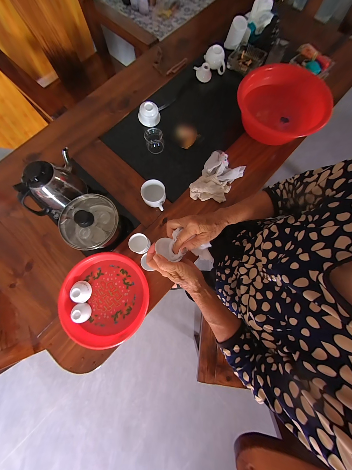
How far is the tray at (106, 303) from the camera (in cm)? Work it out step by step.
Endpoints: (104, 252), (104, 350)
Actual size ≈ 28.9 cm
Size in pixels = 350 - 252 = 98 px
Focal length ≈ 160 px
Distance from the camera = focal length × actual size / size in pixels = 160 × 28.9 / 98 = 47.2 cm
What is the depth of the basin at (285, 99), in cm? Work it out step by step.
Endpoints: (237, 103), (333, 103)
Actual size ≈ 35.0 cm
Size in pixels = 333 - 237 = 96 px
Distance from the camera = focal length × actual size / size in pixels = 160 × 35.0 / 96 = 58.3 cm
